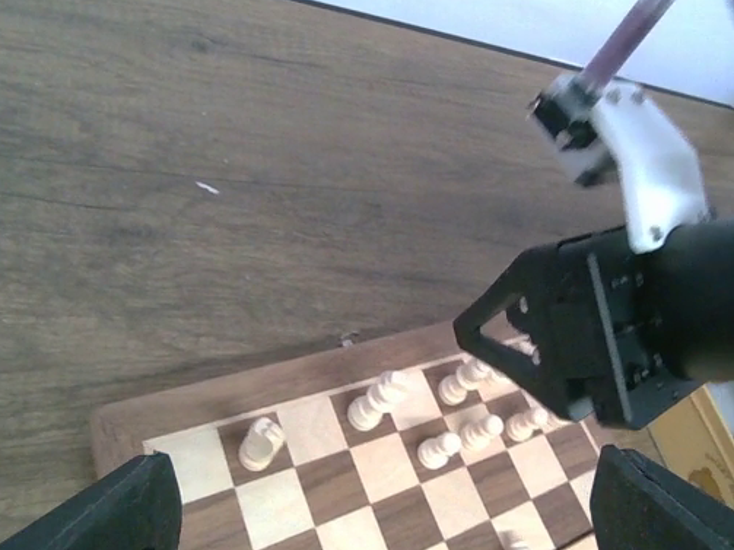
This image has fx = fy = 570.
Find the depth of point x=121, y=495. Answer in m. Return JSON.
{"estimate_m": 0.077}
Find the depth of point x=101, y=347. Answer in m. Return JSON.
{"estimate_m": 0.307}
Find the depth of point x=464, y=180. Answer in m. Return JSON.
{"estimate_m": 0.486}
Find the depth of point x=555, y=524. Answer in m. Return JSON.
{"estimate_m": 0.314}
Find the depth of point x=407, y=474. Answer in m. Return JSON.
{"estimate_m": 0.301}
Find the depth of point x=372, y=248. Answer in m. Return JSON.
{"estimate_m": 0.410}
